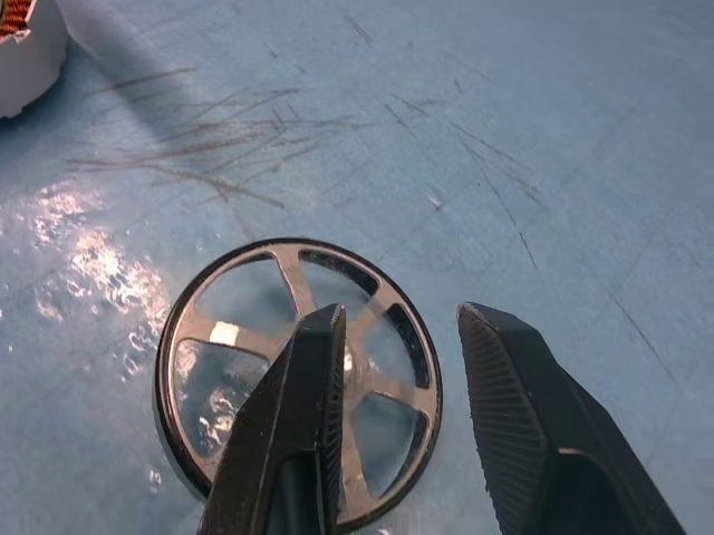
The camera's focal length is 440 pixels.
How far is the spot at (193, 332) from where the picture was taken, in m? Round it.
0.13
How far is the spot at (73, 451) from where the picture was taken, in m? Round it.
0.13
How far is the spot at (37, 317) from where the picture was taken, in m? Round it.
0.15
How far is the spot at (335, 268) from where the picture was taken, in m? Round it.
0.16
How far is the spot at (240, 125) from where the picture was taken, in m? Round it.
0.19
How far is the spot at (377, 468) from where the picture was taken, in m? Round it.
0.14
